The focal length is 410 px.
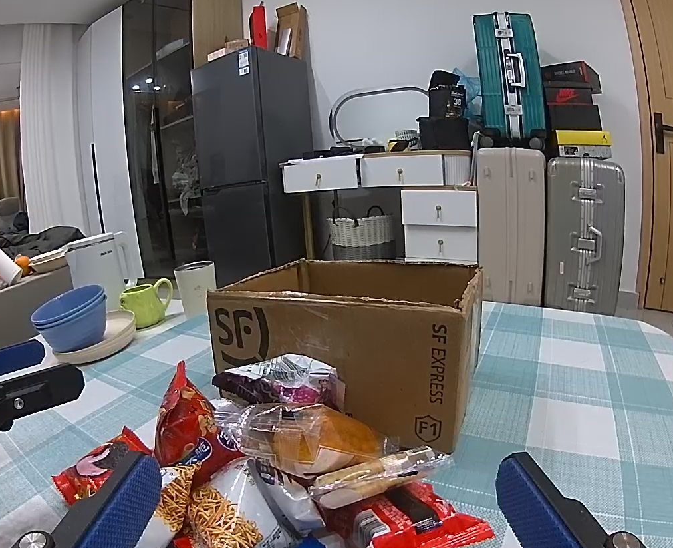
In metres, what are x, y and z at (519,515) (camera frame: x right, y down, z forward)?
(0.049, 0.061, 0.085)

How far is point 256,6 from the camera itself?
2.820m

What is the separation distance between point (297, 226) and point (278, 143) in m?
0.636

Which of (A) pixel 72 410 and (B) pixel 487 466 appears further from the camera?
(A) pixel 72 410

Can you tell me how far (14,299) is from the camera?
1127 mm

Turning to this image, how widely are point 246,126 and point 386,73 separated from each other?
1084 millimetres

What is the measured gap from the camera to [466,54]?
2.488 metres

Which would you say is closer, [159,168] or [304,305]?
[304,305]

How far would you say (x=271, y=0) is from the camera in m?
2.983

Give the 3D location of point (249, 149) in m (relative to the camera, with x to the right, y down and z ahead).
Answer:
(-0.591, -0.881, 2.729)

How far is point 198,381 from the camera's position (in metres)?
0.449

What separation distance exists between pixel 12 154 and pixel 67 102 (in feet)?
2.559

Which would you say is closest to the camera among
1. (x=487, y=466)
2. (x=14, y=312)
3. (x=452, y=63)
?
(x=487, y=466)

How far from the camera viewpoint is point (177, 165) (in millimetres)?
3331

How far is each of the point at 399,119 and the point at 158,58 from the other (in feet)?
7.431

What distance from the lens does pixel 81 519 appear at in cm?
6.3

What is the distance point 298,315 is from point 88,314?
2.189ft

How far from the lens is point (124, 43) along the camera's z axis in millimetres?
3125

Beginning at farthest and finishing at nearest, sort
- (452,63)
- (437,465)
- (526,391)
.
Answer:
(452,63), (526,391), (437,465)

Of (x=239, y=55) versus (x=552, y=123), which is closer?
(x=552, y=123)

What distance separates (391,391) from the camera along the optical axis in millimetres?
295

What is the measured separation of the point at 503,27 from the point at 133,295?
2.222 m

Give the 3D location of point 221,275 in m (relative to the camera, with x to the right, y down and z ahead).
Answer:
(-0.896, -0.005, 3.140)
